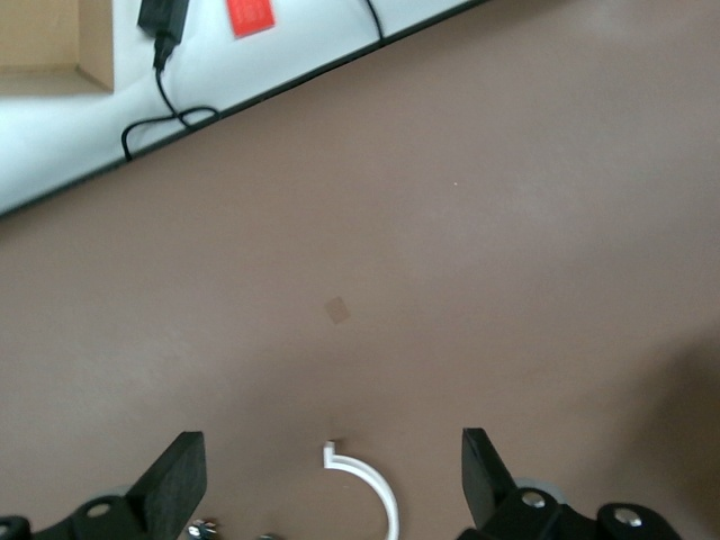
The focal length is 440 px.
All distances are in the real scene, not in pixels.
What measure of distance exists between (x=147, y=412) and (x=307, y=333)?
0.764 ft

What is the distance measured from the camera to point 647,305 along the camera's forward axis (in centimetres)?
52.7

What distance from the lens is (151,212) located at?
0.558 meters

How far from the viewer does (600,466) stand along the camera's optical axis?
0.531m

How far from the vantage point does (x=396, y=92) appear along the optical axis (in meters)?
0.543

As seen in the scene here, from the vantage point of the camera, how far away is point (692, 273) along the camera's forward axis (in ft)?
1.720

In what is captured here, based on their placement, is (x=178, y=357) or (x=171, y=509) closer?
(x=171, y=509)

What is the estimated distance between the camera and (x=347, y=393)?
546 millimetres

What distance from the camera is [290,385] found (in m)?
0.549

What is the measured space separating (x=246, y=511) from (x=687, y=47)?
792 millimetres

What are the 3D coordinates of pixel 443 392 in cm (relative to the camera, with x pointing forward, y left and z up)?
(54.0, -10.0, -14.5)

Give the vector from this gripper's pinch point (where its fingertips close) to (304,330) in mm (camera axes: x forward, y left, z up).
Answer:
(384, 64, -7)

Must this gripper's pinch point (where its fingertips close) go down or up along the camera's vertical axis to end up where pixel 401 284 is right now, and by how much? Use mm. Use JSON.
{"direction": "up", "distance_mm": 51}

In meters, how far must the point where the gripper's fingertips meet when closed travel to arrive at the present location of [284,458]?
0.431

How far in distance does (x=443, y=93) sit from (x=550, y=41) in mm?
146

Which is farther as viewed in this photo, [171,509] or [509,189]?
[509,189]

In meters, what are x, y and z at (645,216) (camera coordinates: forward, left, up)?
(0.527, -0.344, 0.071)

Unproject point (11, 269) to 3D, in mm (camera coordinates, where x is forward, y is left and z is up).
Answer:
(568, 462, 7)

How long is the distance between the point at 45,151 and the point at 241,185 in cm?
26.1

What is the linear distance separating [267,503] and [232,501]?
0.045m

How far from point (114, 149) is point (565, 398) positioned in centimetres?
65.2

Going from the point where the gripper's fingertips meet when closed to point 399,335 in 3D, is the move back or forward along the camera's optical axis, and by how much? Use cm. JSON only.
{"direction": "forward", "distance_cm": 37.8}

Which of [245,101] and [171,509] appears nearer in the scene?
[171,509]

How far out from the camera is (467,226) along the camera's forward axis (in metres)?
0.538

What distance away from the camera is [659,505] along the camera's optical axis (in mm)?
527
